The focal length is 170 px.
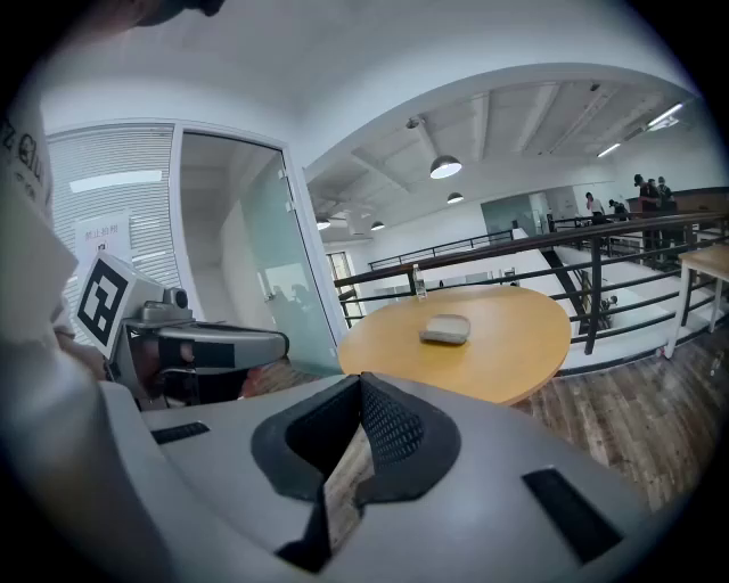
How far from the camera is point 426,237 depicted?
622.8cm

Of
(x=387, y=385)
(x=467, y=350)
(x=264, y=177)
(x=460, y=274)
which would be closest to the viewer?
(x=387, y=385)

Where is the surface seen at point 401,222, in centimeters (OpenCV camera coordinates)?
(149.3, -256.0, 648.3)

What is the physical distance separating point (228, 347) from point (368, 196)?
20.381 ft

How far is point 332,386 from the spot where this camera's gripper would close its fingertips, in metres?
0.019

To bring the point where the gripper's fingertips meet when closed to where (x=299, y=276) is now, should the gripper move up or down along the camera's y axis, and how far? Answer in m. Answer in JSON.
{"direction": "up", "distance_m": 0.165}

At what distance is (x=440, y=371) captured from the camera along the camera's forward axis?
17.32 inches

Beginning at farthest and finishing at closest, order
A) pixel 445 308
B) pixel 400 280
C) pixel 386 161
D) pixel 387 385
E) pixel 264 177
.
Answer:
pixel 400 280
pixel 386 161
pixel 264 177
pixel 445 308
pixel 387 385

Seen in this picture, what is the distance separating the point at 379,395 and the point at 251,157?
6.895ft

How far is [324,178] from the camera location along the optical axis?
3.881 meters

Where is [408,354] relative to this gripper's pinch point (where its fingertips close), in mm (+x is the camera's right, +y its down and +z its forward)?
(166, 186, 473)

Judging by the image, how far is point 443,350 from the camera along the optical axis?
534mm

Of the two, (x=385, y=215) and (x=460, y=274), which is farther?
(x=385, y=215)

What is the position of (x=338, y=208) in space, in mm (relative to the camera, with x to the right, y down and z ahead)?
(-822, -2608, 5406)

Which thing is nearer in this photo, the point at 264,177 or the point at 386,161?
the point at 264,177

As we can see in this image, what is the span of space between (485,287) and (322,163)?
1.855 m

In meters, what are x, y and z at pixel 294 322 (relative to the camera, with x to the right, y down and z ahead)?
(-0.815, 0.418, 1.930)

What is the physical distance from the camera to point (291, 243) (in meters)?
1.586

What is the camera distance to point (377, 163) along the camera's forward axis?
393.9 cm

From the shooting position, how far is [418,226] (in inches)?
245.91

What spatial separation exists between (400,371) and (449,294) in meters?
0.755

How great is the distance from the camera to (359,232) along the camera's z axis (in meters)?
4.983

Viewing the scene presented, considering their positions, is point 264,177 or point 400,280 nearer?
point 264,177

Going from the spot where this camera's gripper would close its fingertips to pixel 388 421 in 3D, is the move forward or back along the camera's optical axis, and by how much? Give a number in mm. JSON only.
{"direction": "back", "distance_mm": 32}

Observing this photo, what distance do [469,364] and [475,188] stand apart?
6538 mm

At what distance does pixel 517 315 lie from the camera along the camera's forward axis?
0.558m

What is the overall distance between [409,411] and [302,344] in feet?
7.096
